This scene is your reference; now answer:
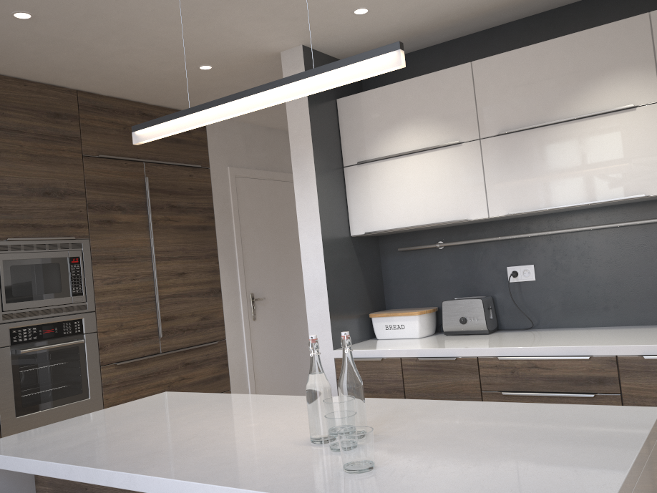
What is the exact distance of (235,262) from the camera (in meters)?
4.78

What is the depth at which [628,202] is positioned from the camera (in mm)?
3038

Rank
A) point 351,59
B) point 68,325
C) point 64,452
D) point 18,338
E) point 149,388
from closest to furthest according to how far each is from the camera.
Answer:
point 351,59, point 64,452, point 18,338, point 68,325, point 149,388

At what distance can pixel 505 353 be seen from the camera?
2.83 m

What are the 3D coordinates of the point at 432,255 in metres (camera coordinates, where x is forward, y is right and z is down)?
(3.68, 0.61, 0.05)

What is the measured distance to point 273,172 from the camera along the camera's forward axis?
5.25 m

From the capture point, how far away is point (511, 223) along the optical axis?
3404 mm

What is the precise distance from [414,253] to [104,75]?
6.72 ft

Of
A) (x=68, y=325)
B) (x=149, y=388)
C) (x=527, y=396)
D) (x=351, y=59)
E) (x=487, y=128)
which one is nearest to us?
(x=351, y=59)

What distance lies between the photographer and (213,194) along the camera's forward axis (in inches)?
184

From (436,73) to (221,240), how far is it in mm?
2126

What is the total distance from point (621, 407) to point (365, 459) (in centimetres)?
74

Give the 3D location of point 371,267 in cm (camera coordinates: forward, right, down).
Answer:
(377, 26, 12)

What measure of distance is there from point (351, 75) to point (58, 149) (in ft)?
8.62

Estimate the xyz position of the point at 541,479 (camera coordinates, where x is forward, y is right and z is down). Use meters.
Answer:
(1.18, 0.40, 0.43)

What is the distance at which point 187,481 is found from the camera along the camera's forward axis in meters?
1.40

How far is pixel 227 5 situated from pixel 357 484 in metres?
2.27

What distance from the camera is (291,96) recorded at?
171 cm

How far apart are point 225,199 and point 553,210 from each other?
2530 millimetres

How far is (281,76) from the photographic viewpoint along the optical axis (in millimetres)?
3949

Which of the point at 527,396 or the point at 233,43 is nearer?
the point at 527,396

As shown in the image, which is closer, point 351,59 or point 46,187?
point 351,59

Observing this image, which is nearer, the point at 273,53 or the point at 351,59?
the point at 351,59
